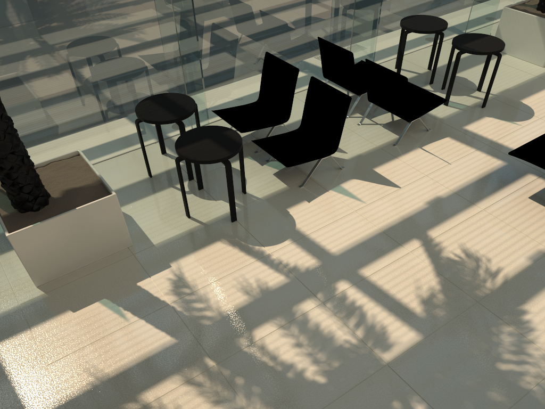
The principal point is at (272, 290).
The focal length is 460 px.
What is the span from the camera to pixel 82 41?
4956 millimetres

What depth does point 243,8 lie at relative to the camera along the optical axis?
5775mm

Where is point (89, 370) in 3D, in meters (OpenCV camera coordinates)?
(-1.50, 0.65, 3.80)

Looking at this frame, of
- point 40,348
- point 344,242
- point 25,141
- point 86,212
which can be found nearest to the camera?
point 40,348

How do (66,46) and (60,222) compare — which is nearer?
(60,222)

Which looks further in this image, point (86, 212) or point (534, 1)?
point (534, 1)

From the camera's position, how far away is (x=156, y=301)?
169 inches

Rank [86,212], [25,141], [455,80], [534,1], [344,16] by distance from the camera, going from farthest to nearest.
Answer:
[534,1] → [455,80] → [344,16] → [25,141] → [86,212]

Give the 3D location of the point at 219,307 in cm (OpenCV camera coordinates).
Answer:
(-48, 15, 422)

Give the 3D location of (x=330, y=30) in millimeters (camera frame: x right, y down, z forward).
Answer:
(838, -3781, 6731)

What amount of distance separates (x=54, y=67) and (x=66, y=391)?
3493 millimetres

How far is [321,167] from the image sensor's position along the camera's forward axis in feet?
18.7

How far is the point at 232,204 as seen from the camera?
16.0ft

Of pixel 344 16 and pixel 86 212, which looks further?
pixel 344 16

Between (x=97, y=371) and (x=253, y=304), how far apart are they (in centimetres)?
143

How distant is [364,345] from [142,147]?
3424mm

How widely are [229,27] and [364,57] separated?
2274mm

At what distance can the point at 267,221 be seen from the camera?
5.03 m

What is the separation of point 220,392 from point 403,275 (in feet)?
6.78

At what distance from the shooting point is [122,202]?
17.5ft

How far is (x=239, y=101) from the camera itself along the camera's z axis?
6.56 meters

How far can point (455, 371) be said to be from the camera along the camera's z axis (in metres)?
3.71

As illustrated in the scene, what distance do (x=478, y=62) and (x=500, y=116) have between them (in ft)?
6.05
